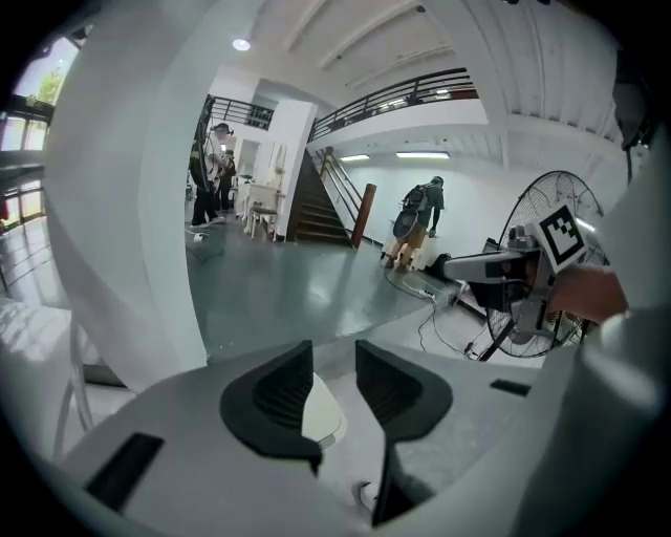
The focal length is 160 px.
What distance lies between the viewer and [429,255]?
9.552ft

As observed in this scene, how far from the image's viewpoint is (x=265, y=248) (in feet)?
6.41

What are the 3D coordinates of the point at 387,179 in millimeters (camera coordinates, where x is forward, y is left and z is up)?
(4205, -1581, 2442)

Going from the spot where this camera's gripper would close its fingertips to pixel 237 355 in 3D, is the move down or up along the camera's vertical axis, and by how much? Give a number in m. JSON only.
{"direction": "down", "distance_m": 0.350}

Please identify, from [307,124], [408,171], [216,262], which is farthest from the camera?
[408,171]

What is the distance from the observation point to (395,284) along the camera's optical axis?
1848mm

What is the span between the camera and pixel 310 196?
13.023 ft

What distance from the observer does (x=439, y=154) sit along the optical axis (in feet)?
7.87

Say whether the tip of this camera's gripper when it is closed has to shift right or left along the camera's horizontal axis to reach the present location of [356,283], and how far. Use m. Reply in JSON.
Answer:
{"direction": "right", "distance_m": 0.232}

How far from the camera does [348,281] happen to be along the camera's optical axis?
1.61 metres

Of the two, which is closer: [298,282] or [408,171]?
[298,282]

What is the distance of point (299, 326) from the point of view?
840 millimetres

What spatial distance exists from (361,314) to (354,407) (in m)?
0.61

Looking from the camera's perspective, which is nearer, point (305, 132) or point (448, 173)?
point (305, 132)

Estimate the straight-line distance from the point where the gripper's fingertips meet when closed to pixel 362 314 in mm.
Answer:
1069

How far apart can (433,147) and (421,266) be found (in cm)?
273.3

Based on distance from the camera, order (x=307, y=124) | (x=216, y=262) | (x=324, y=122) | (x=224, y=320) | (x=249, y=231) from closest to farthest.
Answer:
(x=224, y=320), (x=216, y=262), (x=307, y=124), (x=249, y=231), (x=324, y=122)

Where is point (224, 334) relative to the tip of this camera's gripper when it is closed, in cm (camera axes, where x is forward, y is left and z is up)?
(52.2, 53.7, -29.6)

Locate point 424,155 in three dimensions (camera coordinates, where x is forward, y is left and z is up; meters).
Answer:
(2.727, -1.944, 2.301)

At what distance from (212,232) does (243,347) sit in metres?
2.17

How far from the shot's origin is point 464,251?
2.57 meters

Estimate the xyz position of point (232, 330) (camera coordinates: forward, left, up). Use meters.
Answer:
(0.666, 0.508, -0.344)

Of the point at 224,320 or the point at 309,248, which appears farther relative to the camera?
the point at 309,248

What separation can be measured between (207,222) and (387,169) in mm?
4778

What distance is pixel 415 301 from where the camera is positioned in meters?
1.52

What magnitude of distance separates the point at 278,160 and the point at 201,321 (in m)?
2.81

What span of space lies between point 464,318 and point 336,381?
2.45 meters
